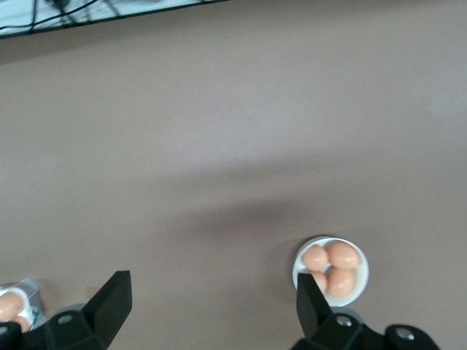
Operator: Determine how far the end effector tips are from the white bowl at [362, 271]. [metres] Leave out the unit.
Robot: 0.386
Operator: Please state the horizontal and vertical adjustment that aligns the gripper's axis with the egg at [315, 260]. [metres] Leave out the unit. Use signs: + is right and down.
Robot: (0.141, 0.107)
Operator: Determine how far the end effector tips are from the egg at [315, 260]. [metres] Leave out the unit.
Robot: 0.324
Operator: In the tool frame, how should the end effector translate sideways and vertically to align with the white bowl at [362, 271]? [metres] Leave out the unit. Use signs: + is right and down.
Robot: (0.224, 0.133)
